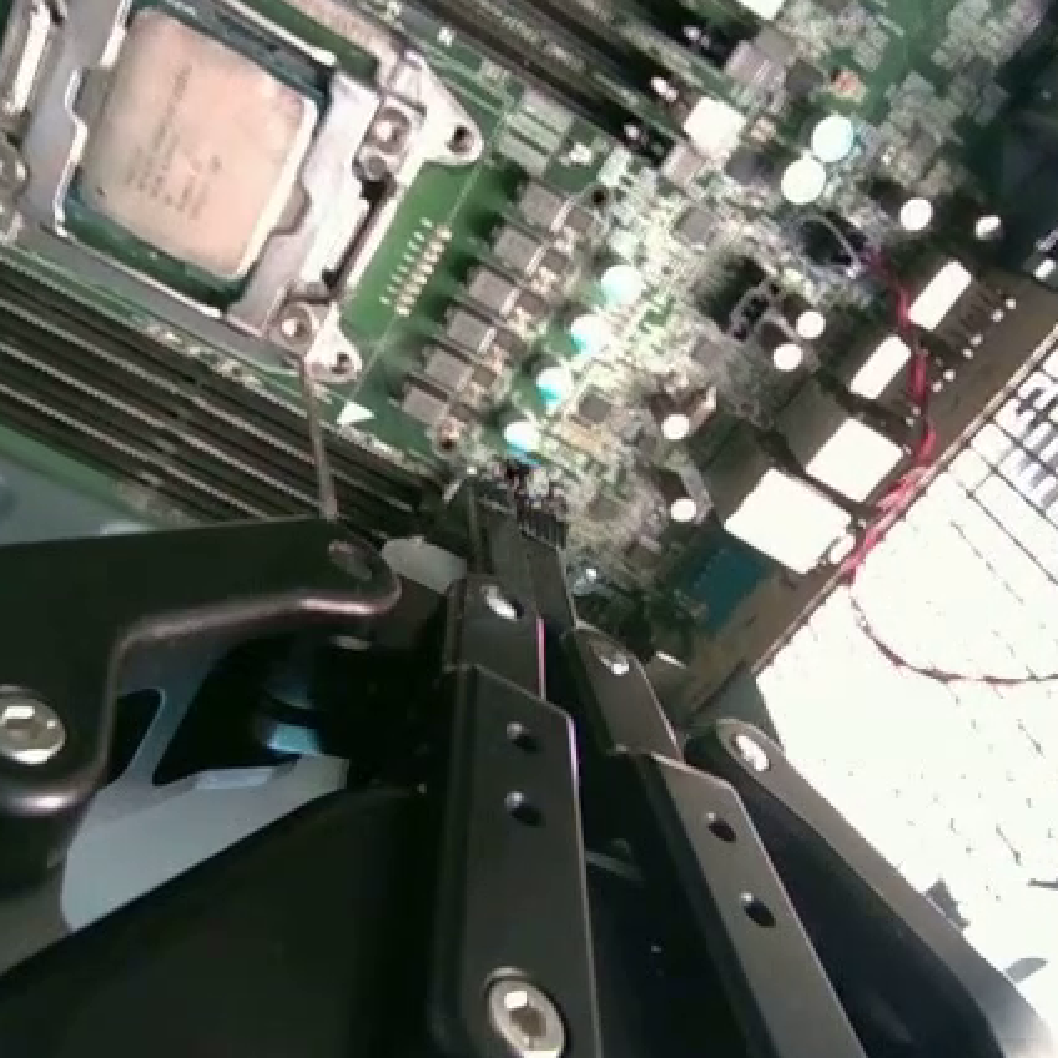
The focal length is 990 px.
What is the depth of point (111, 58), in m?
0.195
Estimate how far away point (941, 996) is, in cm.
8.9
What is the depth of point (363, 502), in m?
0.250
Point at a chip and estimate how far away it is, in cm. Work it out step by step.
Location: (203, 138)
Edge pixels: (105, 104), (290, 197)
Apparent size = √((290 − 105)² + (197 − 104)²) = 207 px
True size ≈ 4.1 cm
Distance from the camera = focal length × true size / apparent size = 990 × 4.1 / 207 = 19.6 cm
